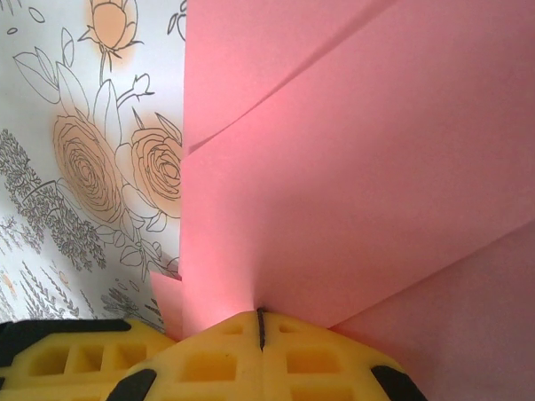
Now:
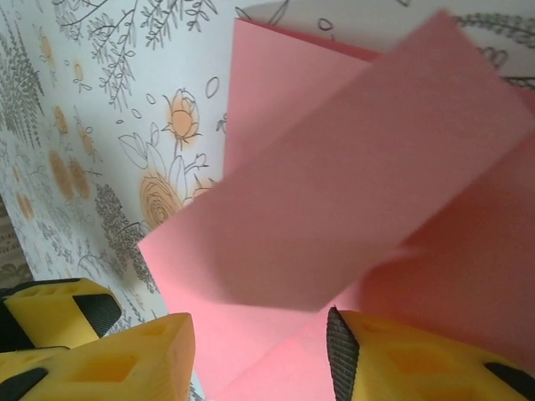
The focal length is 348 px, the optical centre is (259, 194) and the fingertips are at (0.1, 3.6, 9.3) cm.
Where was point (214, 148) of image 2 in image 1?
[163, 64]
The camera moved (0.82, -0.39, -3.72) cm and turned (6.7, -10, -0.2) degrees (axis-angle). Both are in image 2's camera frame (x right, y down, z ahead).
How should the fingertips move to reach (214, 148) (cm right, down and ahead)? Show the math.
Same point in image 1: (163, 64)
Lens distortion: small
With the camera's turn undone = (163, 64) rotated by (-6.7, 10, 0.2) degrees = (229, 112)
Parallax in y = 112 − 148 = -36 px
Pixels from centre = 112 − 194 = -82 px
Depth = (focal length × move down − pixels from centre × move ahead) / parallax = (348 × (-0.39) − (-82) × (-3.72)) / (-36) = (-135.72 − 305.04) / (-36) = -440.76 / (-36) = 12.2 cm
Right of the camera = (x − centre x) × depth / focal length = (214 − 259) × 12.2 / 348 = -1.6 cm
Down from the camera = (y − centre y) × depth / focal length = (148 − 194) × 12.2 / 348 = -1.6 cm
Offset = (right, down, depth) − fingertips = (-1.6, -1.6, 12.2) − (0.1, 3.6, 9.3) = (-1.7, -5.2, 2.9) cm
Between the fingers? no
